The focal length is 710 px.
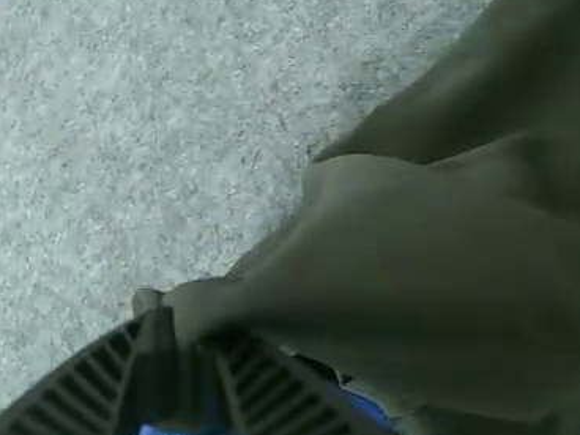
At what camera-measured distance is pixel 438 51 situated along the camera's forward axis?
0.285 metres

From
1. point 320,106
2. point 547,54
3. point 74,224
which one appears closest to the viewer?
point 547,54

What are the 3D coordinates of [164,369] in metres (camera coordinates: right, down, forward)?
(-0.021, 0.026, 0.119)

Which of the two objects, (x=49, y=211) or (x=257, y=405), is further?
(x=49, y=211)

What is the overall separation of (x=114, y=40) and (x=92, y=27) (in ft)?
0.058

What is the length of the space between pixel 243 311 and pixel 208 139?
20.5cm

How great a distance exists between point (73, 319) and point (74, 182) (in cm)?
6.9

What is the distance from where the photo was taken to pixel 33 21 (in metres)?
0.382

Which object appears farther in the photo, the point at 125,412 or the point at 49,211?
the point at 49,211

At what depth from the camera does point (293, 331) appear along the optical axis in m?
0.132

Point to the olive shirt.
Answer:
(478, 286)

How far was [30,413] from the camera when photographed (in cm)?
9.8

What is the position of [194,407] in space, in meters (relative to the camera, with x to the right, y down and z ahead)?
(-0.016, 0.033, 0.122)

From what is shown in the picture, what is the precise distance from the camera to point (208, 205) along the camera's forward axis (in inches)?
12.51

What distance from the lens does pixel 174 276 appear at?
12.59 inches

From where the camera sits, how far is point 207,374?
11.9cm

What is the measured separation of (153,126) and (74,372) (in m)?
0.242

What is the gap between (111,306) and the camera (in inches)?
13.06
